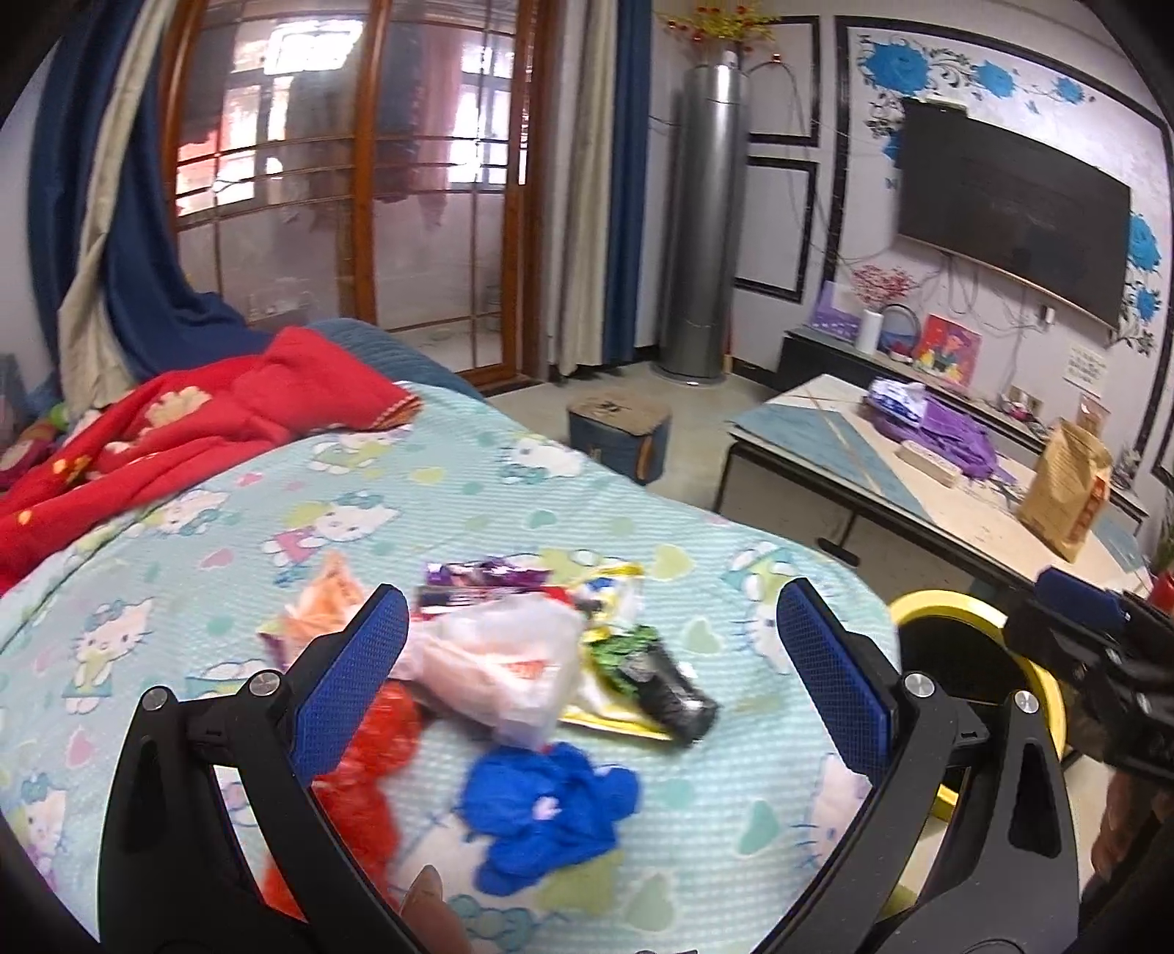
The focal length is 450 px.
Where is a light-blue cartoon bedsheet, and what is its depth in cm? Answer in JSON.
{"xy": [514, 500], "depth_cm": 39.2}
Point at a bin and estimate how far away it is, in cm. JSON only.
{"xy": [947, 610], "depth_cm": 35.5}
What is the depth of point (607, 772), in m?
0.169
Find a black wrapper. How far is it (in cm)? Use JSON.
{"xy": [672, 687], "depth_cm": 19.7}
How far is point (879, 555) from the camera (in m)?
0.727
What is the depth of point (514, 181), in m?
1.790
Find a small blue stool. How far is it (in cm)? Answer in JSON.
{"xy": [621, 434], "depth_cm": 131.5}
